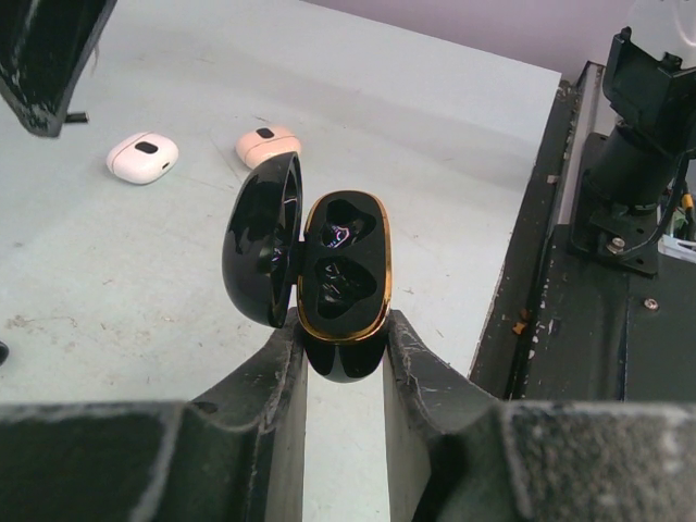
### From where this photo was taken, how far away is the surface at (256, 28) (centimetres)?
62 centimetres

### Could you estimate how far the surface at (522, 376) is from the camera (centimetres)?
30 centimetres

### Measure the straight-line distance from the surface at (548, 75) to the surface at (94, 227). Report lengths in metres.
0.57 metres

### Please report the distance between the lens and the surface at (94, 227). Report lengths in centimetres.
35 centimetres

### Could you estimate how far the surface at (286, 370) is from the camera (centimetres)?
10 centimetres

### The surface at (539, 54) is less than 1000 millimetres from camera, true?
yes

